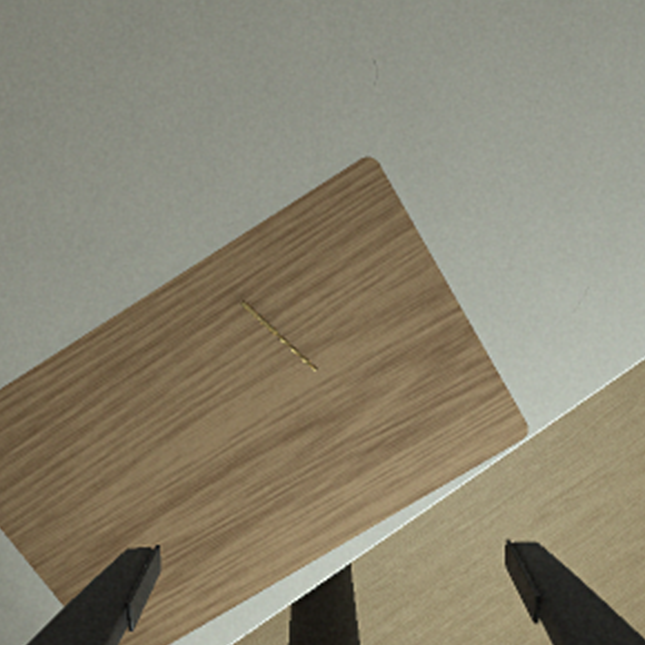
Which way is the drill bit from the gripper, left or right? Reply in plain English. Looks like left.
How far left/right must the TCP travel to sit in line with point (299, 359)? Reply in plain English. 20 mm to the left, roughly.
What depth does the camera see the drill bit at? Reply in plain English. Estimated at 449 mm.
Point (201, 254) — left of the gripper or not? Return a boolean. true
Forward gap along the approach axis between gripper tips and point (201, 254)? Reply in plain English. About 294 mm along the axis.
